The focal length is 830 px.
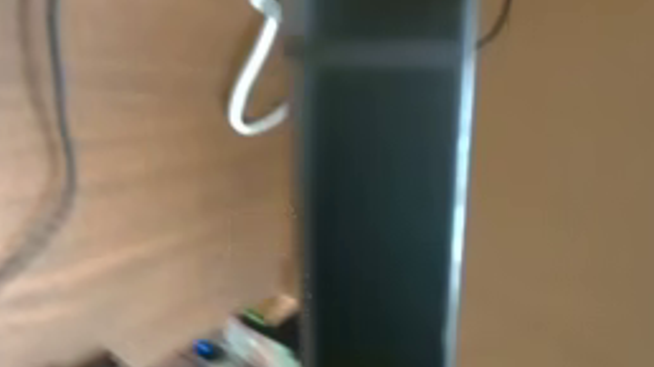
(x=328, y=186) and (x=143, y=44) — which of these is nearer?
(x=328, y=186)

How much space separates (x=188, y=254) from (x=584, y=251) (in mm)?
449

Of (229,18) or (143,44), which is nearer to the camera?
(143,44)

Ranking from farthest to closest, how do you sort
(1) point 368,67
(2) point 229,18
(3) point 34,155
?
(2) point 229,18 > (3) point 34,155 > (1) point 368,67

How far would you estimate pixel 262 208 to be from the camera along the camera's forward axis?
82.5cm

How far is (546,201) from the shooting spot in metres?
0.916

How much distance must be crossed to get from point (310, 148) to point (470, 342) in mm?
970

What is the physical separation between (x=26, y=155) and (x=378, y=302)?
0.431m

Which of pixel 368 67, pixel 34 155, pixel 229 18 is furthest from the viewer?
pixel 229 18

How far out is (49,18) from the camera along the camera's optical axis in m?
0.406

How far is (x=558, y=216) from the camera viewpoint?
3.001 ft

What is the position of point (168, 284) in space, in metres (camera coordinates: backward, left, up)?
(-0.724, 0.135, -0.087)

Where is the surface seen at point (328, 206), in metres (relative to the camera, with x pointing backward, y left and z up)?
(-0.050, 0.000, -0.001)

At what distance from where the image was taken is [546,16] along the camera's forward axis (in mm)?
883

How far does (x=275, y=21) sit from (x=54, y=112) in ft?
0.681

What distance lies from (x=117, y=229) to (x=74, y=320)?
7.8cm

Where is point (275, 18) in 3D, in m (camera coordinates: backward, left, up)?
(-0.605, 0.037, 0.122)

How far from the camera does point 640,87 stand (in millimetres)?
860

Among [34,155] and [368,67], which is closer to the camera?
[368,67]

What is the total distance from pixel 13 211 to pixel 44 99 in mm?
73

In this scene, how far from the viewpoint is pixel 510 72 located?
90.7cm

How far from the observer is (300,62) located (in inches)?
1.80

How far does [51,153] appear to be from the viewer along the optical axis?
0.470 meters
